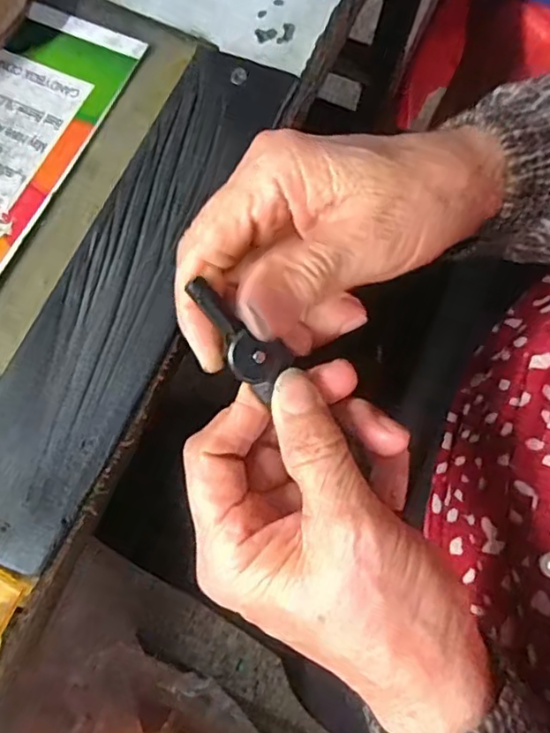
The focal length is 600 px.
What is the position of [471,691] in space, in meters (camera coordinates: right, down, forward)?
(0.058, 0.096, 0.188)

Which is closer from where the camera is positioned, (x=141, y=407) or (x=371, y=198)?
(x=371, y=198)

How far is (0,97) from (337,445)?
219 millimetres

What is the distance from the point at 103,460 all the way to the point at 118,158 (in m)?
0.132

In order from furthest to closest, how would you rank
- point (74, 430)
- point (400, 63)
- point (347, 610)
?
point (400, 63) > point (74, 430) > point (347, 610)

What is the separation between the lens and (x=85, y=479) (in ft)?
0.693

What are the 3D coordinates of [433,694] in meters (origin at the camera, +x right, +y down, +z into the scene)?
(0.046, 0.096, 0.185)

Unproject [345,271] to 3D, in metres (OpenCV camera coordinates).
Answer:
(0.022, -0.031, 0.196)

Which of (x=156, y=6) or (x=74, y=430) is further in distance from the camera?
(x=156, y=6)

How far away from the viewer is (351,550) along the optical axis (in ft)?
0.609

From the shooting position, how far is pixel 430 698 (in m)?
0.185

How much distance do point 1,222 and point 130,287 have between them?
0.220 ft

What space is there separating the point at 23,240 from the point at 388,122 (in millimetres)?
712

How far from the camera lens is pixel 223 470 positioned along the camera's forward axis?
8.10 inches

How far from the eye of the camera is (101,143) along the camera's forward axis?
0.847 ft

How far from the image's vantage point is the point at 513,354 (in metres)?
0.329

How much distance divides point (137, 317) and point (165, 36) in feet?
0.480

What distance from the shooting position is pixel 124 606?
42.5 centimetres

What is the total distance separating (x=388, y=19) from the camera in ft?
2.269

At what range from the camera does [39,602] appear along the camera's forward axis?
0.220 metres

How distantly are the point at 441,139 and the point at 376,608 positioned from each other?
6.24 inches

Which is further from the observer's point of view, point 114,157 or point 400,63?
point 400,63

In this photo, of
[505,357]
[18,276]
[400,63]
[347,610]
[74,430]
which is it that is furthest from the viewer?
[400,63]
